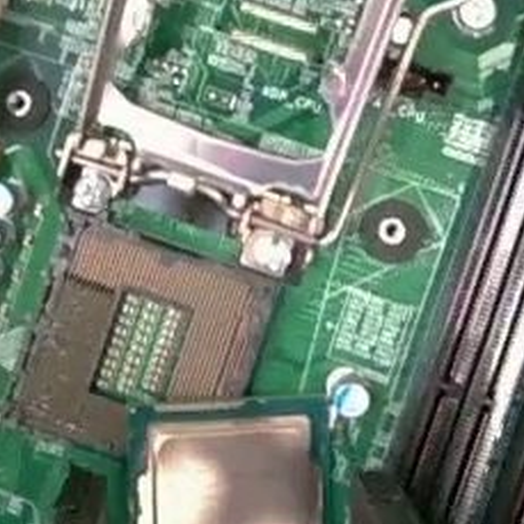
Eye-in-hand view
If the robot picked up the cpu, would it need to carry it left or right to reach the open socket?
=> left
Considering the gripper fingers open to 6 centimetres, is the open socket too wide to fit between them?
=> no
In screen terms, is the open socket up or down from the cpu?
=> up
